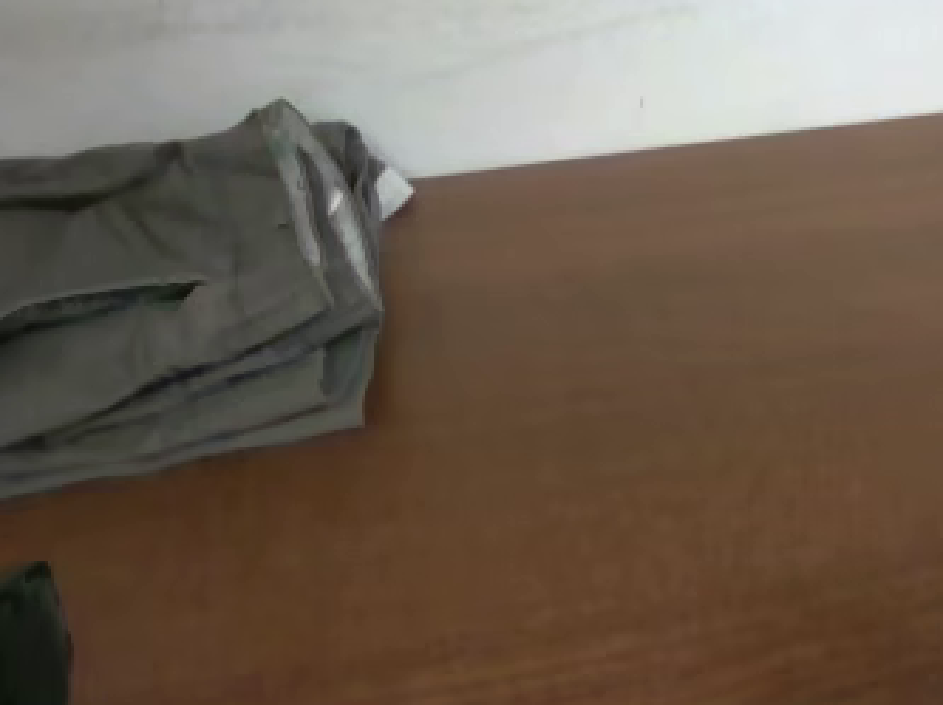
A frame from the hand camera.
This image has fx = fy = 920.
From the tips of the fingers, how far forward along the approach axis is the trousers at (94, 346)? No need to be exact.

Approx. 11 inches.

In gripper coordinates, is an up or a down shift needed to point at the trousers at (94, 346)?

Shift down.

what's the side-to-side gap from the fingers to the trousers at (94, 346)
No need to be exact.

From here, 7 inches to the left.

